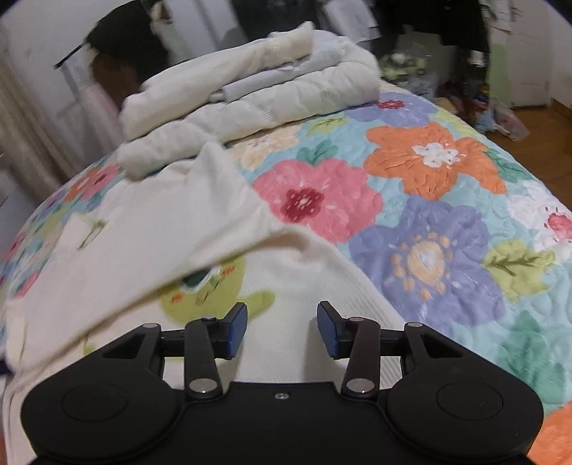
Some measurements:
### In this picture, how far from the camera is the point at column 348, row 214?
0.246 m

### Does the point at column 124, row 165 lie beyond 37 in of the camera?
No

